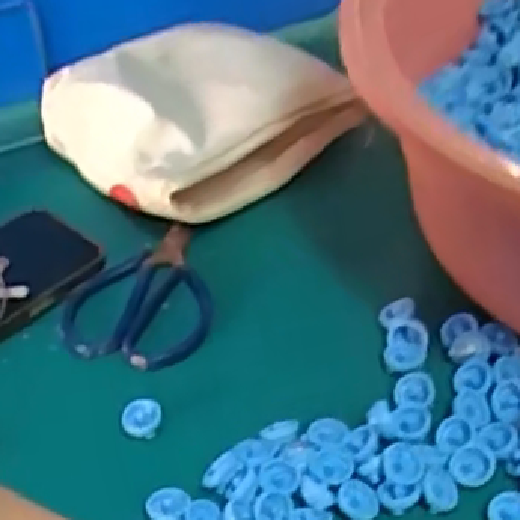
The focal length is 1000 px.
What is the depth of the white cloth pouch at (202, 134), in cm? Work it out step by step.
Opposite edges: (76, 171), (333, 67)
Physical size ≈ 17.4 cm
Size in pixels = √((333 - 76)² + (171 - 67)²) = 277 px
Distance = focal length · physical size / size in pixels = 1000 · 17.4 / 277 = 62.8 cm
